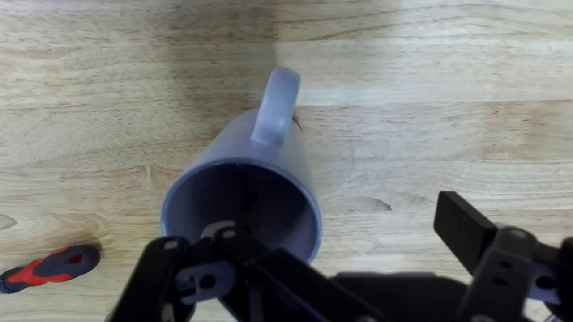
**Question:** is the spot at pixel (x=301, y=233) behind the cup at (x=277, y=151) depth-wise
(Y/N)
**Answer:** Y

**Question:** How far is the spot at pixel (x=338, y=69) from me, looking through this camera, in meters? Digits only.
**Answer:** 0.259

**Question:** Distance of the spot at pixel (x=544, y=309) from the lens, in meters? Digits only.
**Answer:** 0.352

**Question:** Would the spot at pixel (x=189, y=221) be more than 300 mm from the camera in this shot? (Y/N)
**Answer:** N

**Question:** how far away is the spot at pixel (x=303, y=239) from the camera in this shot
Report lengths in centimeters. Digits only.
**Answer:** 19.2

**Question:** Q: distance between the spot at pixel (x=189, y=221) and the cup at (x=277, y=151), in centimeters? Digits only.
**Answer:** 7.4

